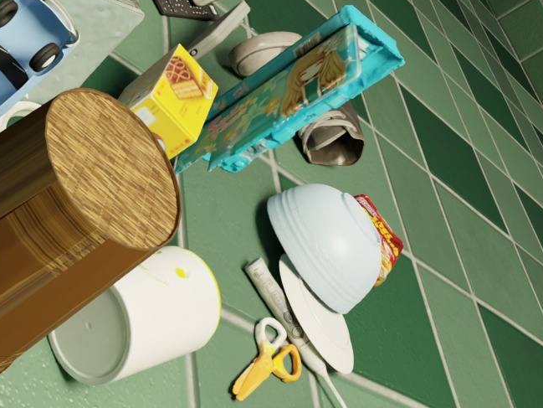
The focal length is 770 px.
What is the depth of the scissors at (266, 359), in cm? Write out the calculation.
Edge pixels: (231, 389), (302, 363)
True span across the view: about 6.9 cm
Apparent span = sqrt((302 - 231)^2 + (389 - 363)^2) = 76 px
Distance = focal length * true span / apparent span = 770 * 6.9 / 76 = 69.9 cm
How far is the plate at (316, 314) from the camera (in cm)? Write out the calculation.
Edge pixels: (280, 256), (352, 370)
True span across the view: about 14.0 cm
Apparent span = sqrt((352 - 280)^2 + (370 - 256)^2) = 135 px
Distance = focal length * true span / apparent span = 770 * 14.0 / 135 = 79.9 cm
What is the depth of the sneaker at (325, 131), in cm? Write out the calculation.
Edge pixels: (253, 36), (356, 163)
True span across the view: about 21.4 cm
Apparent span = sqrt((356 - 253)^2 + (163 - 36)^2) = 164 px
Distance = focal length * true span / apparent span = 770 * 21.4 / 164 = 100.5 cm
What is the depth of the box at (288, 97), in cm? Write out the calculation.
Edge pixels: (175, 170), (384, 31)
True span across the view: about 24.6 cm
Apparent span = sqrt((384 - 175)^2 + (170 - 31)^2) = 251 px
Distance = focal length * true span / apparent span = 770 * 24.6 / 251 = 75.5 cm
